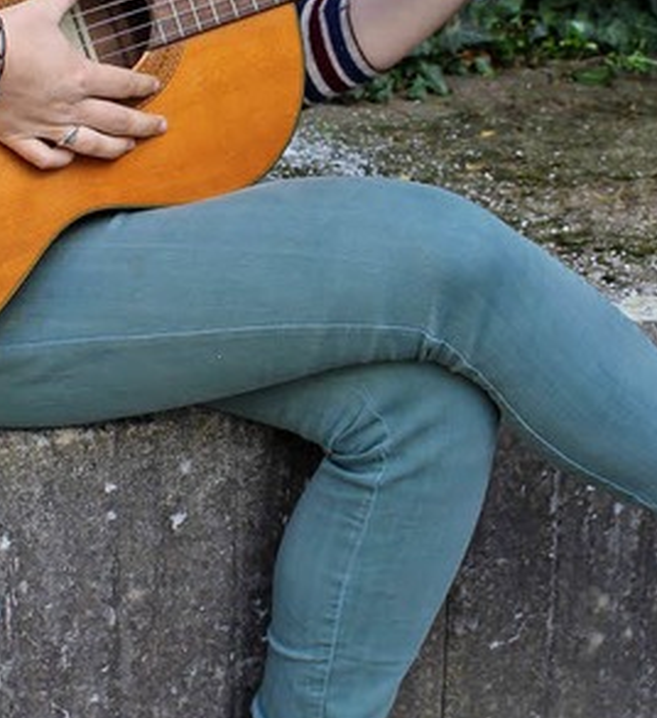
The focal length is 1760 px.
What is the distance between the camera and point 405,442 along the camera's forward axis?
1892 millimetres

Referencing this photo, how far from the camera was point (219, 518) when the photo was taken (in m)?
2.03

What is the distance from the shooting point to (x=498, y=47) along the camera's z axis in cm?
361

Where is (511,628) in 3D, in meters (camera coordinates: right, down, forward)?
(0.23, 0.34, 2.28)

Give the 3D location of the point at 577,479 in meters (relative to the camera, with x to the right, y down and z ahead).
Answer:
(0.29, 0.14, 2.11)

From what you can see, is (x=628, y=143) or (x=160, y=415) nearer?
(x=160, y=415)

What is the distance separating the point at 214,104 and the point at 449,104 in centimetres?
133

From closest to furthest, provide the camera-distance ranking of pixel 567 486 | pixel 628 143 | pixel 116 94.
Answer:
pixel 116 94, pixel 567 486, pixel 628 143

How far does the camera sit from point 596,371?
186cm

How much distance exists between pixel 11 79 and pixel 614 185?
4.17 ft

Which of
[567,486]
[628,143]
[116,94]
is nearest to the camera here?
[116,94]

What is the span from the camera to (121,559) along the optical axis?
1984 millimetres

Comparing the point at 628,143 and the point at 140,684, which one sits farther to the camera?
the point at 628,143

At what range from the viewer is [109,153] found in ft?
6.14

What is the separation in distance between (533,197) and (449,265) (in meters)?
0.95

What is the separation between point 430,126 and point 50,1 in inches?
54.2

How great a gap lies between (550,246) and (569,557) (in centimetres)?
46

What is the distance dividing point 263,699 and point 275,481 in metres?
0.24

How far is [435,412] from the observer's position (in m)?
1.88

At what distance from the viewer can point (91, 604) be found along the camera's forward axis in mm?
1984

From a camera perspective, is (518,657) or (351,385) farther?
(518,657)

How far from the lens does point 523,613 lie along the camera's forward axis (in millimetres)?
2277

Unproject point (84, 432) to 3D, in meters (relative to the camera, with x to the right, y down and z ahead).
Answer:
(-0.26, 0.08, 1.92)
